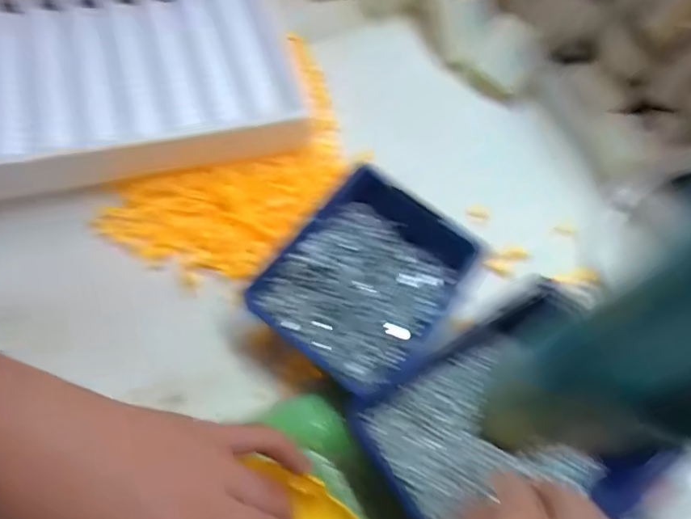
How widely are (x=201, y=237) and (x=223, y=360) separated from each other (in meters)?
0.10

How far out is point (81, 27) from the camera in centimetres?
55.0

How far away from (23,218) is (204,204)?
0.431 ft

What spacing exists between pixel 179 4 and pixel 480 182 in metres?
0.38

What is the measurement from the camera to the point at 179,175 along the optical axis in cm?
43.6

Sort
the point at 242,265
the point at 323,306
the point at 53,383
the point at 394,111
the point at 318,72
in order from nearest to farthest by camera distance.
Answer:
1. the point at 53,383
2. the point at 323,306
3. the point at 242,265
4. the point at 318,72
5. the point at 394,111

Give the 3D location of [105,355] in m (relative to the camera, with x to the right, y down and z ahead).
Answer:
(-0.173, 0.070, 0.394)

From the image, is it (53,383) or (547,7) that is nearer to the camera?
(53,383)

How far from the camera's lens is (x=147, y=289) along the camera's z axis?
1.320ft

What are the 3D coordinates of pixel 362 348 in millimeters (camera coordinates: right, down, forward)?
(12, 60, 359)

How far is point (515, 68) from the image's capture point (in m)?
0.56

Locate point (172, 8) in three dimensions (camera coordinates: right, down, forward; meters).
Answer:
(-0.176, -0.255, 0.568)

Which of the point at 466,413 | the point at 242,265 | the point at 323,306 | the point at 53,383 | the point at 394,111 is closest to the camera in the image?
the point at 53,383

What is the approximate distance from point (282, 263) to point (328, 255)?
34 millimetres

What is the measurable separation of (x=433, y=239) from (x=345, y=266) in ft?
0.23

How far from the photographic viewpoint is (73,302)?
0.39m

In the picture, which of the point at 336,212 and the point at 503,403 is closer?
the point at 503,403

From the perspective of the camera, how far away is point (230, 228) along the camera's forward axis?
1.386ft

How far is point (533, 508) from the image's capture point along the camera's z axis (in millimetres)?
251

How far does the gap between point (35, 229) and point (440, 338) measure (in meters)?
0.31

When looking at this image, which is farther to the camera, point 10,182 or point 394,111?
point 394,111

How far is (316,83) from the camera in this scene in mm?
531

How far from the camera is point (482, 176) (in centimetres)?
64.5
